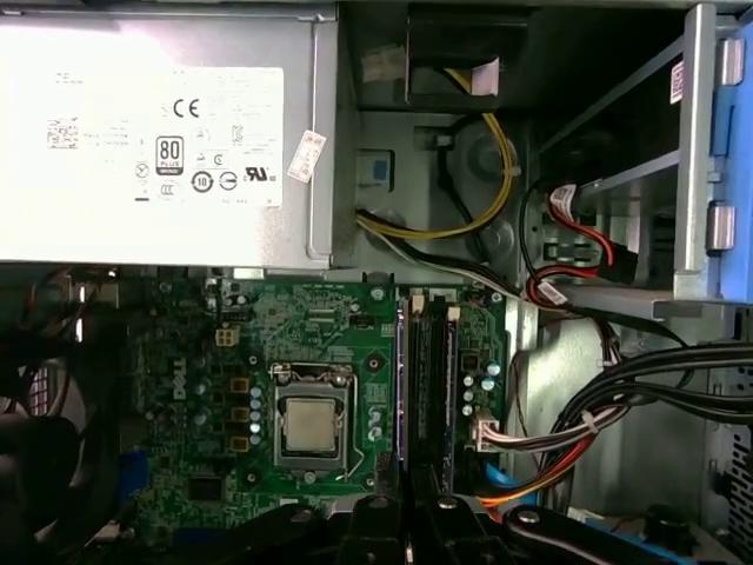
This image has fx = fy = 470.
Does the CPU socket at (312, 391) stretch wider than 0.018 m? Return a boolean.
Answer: True
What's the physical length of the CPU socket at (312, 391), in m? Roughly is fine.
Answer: 0.07
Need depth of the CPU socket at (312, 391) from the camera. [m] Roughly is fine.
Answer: 0.28
